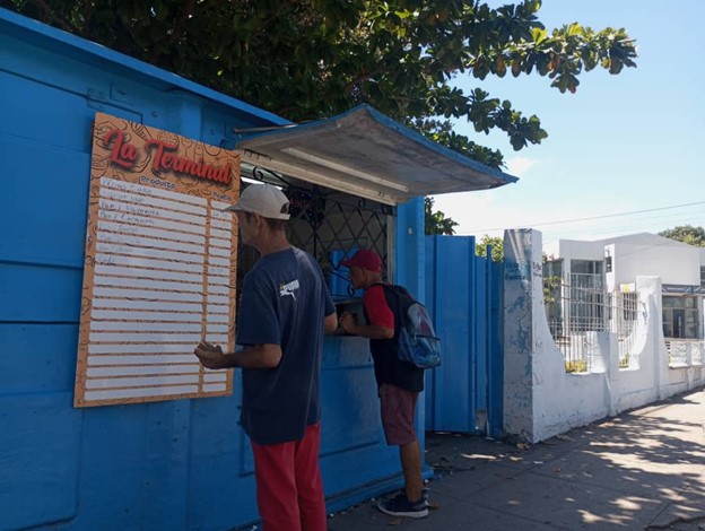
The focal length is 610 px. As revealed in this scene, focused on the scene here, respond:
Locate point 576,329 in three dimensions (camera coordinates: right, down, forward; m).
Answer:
(3.10, 0.88, 8.40)

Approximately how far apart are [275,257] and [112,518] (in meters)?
1.52

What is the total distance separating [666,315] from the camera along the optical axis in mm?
30188

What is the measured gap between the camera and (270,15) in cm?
503

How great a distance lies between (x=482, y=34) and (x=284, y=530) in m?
4.71

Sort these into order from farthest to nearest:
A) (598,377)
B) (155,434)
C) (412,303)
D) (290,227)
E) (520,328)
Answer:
(598,377) → (520,328) → (290,227) → (412,303) → (155,434)

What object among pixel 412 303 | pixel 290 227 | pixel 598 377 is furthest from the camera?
pixel 598 377

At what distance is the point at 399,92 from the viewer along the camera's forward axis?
605cm

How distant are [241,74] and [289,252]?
10.1 ft

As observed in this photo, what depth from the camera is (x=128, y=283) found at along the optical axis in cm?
298

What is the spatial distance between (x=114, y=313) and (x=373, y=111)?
1.60m

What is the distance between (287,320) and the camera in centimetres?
261

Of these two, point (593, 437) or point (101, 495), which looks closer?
point (101, 495)

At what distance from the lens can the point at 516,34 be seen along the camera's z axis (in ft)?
18.3

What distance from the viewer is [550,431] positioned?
689 centimetres

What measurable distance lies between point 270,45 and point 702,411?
854cm

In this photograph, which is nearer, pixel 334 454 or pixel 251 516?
pixel 251 516

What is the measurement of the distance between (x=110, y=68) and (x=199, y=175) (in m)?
0.69

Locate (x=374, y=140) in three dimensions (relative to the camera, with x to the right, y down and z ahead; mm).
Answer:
(126, -715, 3477)

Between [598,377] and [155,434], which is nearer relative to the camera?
[155,434]

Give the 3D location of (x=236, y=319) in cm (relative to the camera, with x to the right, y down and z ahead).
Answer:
(-71, 33, 372)

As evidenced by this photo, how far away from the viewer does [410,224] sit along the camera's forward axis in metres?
5.02

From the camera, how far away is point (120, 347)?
2947mm
